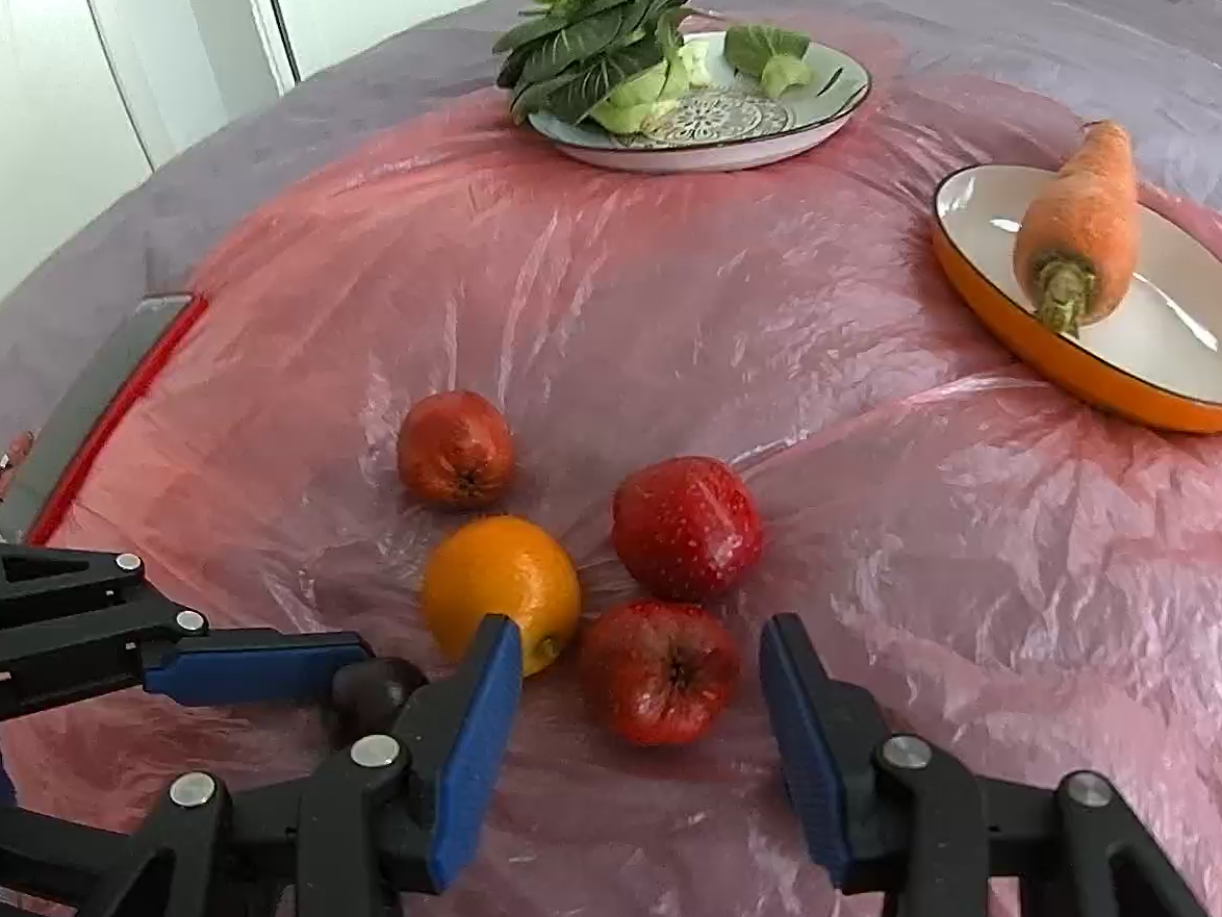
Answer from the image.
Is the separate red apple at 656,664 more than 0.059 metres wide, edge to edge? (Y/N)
N.
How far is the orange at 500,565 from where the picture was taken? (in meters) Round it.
0.14 metres.
